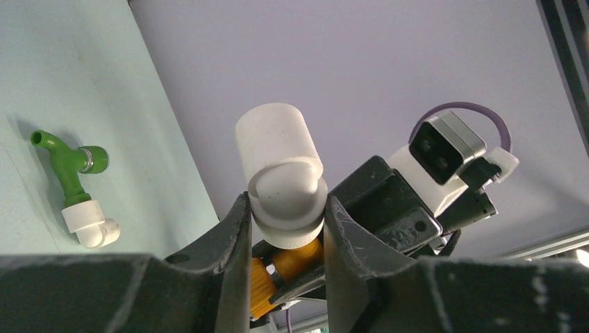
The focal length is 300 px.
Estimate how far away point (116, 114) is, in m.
0.524
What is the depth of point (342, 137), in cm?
79.6
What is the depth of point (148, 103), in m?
0.647
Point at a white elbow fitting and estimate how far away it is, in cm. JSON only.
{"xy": [280, 162], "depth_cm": 11.7}
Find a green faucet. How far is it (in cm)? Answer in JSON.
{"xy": [85, 159], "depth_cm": 37.6}
